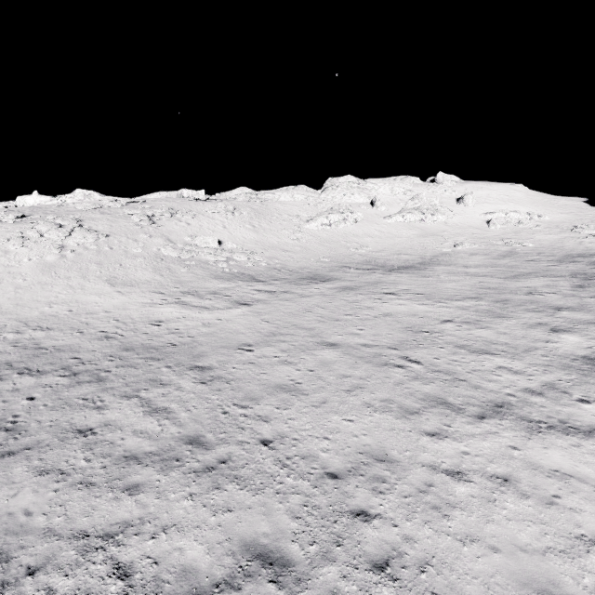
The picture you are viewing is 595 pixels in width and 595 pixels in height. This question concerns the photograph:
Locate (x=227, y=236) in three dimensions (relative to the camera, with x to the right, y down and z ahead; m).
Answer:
(-8.88, -7.71, 37.66)

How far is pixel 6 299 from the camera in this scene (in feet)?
66.0

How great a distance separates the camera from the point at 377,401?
1143cm

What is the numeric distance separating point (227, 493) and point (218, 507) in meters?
0.39

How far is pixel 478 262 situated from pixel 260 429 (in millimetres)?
35356

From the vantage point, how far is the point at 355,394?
1171cm

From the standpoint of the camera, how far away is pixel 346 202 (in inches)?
2395

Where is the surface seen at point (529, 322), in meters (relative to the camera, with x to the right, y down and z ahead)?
(14.42, 1.53, 18.50)

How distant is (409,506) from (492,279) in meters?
25.8

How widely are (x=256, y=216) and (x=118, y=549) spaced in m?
44.4

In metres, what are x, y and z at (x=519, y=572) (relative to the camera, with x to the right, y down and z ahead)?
(4.77, 5.91, 6.40)

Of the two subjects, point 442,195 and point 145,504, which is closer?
point 145,504

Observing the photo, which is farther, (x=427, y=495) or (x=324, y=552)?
(x=427, y=495)

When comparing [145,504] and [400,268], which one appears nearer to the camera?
[145,504]

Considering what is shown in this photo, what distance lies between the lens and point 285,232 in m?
43.3

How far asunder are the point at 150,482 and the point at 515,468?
10486 millimetres

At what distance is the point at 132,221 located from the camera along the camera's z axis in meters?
35.4

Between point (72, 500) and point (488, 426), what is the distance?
12685mm

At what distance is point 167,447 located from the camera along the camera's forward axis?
8.95 m

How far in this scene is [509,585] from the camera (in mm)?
6168

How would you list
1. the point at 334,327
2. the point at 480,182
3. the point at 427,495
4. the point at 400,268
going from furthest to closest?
the point at 480,182, the point at 400,268, the point at 334,327, the point at 427,495

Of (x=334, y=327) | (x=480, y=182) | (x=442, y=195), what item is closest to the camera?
(x=334, y=327)

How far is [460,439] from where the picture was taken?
991 centimetres
